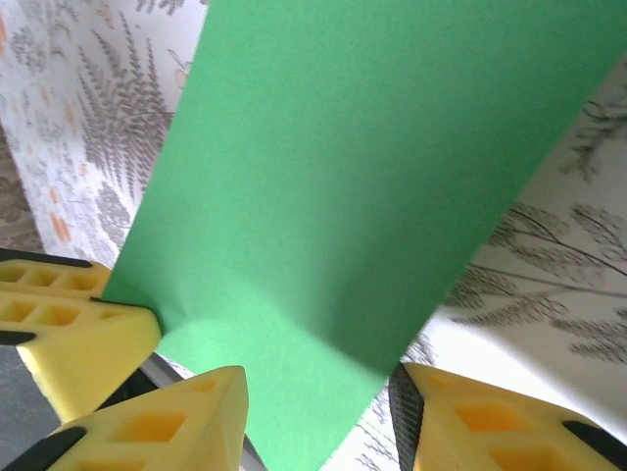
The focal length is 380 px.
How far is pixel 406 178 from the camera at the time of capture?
0.282 feet

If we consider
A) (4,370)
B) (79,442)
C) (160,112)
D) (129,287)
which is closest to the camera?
(79,442)

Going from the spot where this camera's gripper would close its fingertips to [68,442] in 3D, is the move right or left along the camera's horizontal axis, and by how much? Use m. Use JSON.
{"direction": "left", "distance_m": 0.040}

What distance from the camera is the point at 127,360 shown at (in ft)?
0.425

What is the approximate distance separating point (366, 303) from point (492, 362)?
3.8 cm

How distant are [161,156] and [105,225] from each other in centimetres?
22.8

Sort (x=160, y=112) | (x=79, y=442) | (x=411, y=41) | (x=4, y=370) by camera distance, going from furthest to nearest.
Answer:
(x=160, y=112) → (x=4, y=370) → (x=411, y=41) → (x=79, y=442)

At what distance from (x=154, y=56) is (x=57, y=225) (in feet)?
1.216

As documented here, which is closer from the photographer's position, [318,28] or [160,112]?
[318,28]

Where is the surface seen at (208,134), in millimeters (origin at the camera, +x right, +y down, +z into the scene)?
(-32, -30, 113)

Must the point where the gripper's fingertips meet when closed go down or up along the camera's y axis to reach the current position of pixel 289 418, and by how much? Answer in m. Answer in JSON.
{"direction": "down", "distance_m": 0.022}

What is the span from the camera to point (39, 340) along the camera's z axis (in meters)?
0.109

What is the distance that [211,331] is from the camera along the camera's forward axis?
0.433ft

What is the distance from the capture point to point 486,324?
9.9 cm

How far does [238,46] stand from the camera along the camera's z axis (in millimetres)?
103

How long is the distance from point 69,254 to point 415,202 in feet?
1.605

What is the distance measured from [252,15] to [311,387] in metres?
0.104

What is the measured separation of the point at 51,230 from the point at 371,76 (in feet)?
1.762

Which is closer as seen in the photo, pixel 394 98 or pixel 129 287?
pixel 394 98

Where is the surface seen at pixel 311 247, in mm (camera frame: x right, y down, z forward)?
(-1, 3, 103)

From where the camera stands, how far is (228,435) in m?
0.074

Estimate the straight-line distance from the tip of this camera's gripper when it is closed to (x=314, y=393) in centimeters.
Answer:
2.1

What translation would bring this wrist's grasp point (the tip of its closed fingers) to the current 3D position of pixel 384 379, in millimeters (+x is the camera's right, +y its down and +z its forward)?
(16, 2, 5)

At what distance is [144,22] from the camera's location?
0.569 feet

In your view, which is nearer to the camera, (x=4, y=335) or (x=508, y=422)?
(x=508, y=422)

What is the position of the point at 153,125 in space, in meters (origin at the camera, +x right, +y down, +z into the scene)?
(-0.085, -0.057, 0.198)

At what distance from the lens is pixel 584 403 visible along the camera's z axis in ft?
0.289
